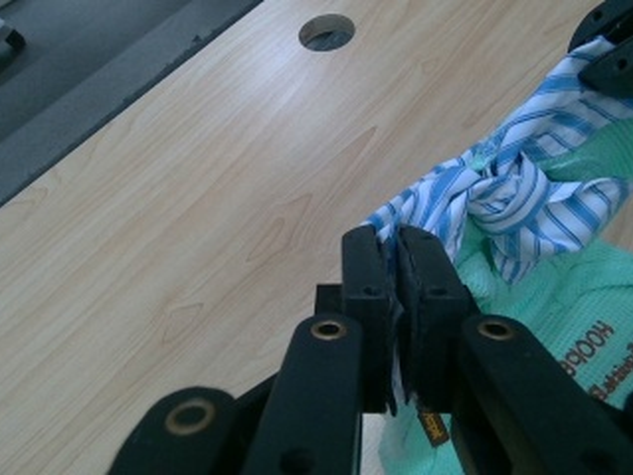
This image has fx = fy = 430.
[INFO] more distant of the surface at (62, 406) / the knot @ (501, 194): The surface at (62, 406).
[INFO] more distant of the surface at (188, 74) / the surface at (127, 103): The surface at (127, 103).
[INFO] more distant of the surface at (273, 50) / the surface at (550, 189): The surface at (273, 50).
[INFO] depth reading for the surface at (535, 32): 33 cm.
